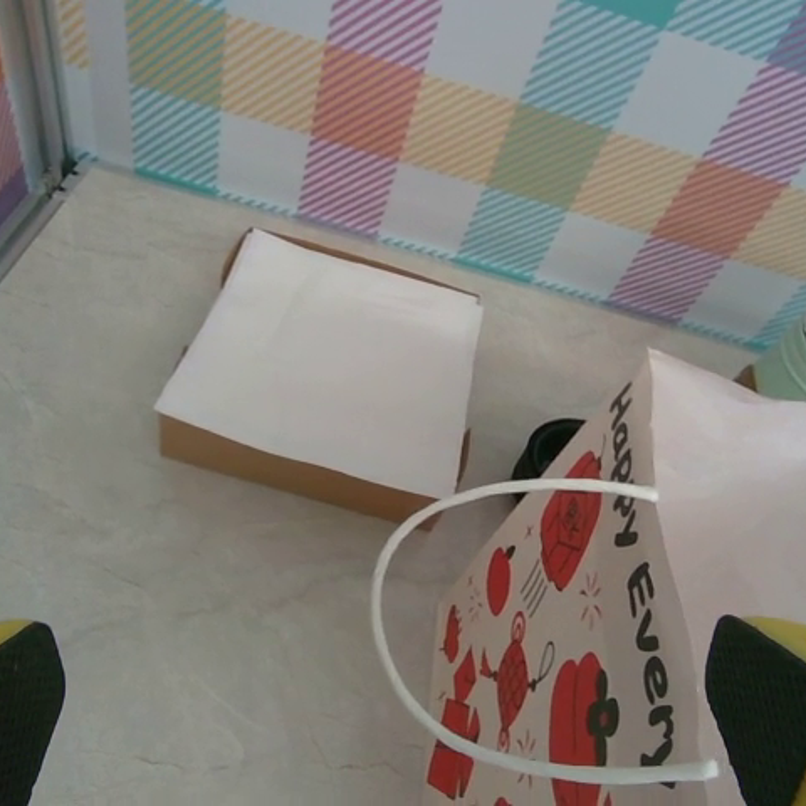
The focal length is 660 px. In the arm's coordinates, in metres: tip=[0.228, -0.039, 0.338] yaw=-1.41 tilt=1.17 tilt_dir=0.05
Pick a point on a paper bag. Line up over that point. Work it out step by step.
Paper bag: at (561, 664)
Going straight down, the gripper lands: below the picture
Error right in the picture ≈ 0.108 m
Error up in the picture ≈ 0.052 m
Picture right, in the arm's axes = (cos(yaw), sin(yaw)) = (cos(-1.41), sin(-1.41)) = (0.160, -0.987)
Picture up, in the arm's axes = (-sin(yaw), cos(yaw)) = (0.987, 0.160)
Move = error right · picture right + error up · picture up = 0.108 · (0.160, -0.987) + 0.052 · (0.987, 0.160) = (0.069, -0.098) m
Goal = tip + move = (0.228, -0.039) + (0.069, -0.098) = (0.297, -0.137) m
Distance to move = √(0.069² + (-0.098)²) = 0.120 m
Lined up already (within 0.02 m)? 0.120 ≥ 0.02, so no
